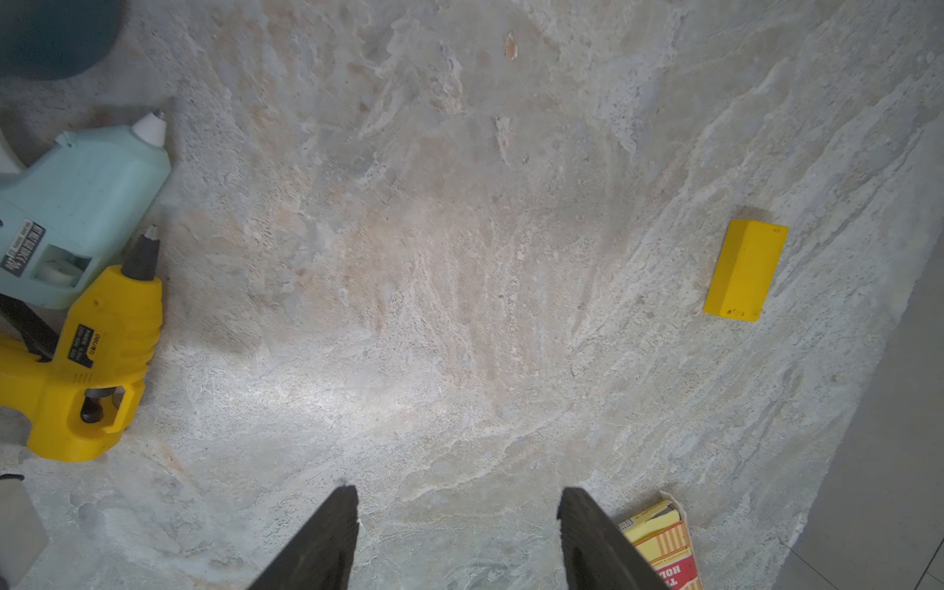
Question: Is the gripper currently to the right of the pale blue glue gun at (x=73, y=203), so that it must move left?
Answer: Yes.

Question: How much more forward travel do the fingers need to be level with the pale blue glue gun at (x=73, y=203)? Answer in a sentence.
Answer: Looking down the gripper's axis, the fingertips are behind the pale blue glue gun at (x=73, y=203) by 4.0 inches.

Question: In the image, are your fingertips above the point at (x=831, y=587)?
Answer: Yes.

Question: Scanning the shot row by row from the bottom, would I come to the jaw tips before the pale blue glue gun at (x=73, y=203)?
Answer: Yes.

